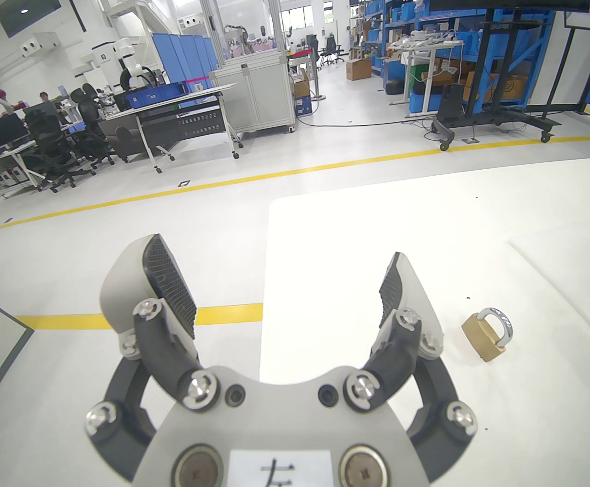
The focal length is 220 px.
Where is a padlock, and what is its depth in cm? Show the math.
Position in the image: (486, 337)
Edges: (477, 312), (503, 352)
Size in pixels = sqrt((503 - 477)^2 + (352 - 312)^2) = 48 px
True size ≈ 4.6 cm
Depth = focal length * true size / size in pixels = 220 * 4.6 / 48 = 21.1 cm
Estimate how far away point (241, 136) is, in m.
3.227
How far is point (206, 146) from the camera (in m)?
3.187
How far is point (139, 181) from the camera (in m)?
2.727
